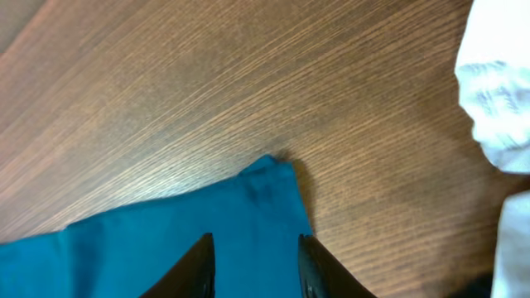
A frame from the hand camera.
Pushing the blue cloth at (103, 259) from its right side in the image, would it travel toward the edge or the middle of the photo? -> The edge.
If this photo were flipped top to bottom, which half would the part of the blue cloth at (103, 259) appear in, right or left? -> Left.
